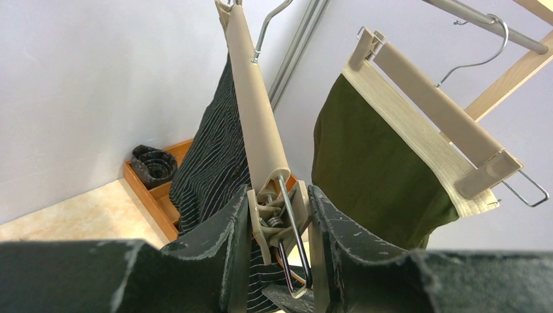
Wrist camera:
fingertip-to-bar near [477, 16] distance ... 244mm.
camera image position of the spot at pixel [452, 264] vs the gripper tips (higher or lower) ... Lower.
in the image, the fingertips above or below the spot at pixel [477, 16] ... Below.
